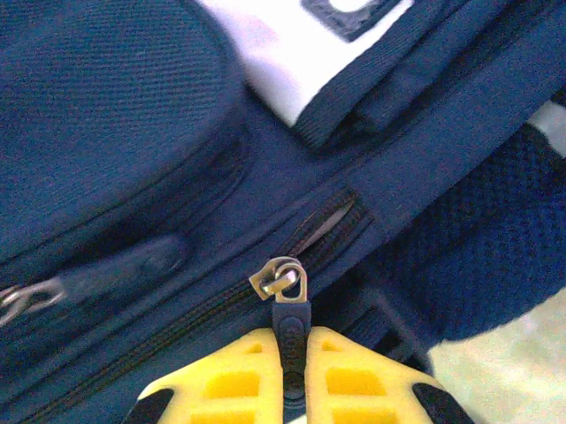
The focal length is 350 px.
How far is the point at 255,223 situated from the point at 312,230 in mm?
16

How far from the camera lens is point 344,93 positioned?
4.04 inches

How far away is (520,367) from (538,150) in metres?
0.105

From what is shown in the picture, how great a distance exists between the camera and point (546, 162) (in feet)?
0.360

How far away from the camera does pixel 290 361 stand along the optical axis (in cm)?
8.7

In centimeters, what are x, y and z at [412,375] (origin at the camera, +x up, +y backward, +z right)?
(-3.1, -6.5, 2.4)

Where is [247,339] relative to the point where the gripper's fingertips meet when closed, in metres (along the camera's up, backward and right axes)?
(0.006, 0.009, -0.011)

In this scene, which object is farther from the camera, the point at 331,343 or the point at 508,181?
the point at 508,181

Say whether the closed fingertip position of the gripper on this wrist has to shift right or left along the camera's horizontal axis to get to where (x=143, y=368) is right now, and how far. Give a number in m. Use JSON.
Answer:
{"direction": "left", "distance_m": 0.042}

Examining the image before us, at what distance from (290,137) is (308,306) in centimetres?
5.5

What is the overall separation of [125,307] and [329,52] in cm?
9.7

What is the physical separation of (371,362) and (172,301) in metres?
0.055

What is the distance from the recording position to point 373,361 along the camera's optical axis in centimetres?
7.1

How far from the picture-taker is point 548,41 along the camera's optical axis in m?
0.104

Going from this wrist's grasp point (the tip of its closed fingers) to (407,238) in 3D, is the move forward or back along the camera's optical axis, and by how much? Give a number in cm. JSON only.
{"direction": "forward", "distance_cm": 2.2}

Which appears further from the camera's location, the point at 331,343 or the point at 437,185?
the point at 437,185

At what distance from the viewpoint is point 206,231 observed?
9.8cm

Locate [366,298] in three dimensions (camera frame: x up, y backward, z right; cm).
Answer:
(-2.5, -10.2, 2.4)

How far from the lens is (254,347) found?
80 millimetres

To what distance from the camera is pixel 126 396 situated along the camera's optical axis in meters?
0.099

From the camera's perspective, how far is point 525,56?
0.341 feet

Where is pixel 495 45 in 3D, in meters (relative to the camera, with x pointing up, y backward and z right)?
(0.053, -0.107, 0.066)

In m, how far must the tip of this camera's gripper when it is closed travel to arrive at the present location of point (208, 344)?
0.023

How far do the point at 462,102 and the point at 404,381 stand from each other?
0.269 ft
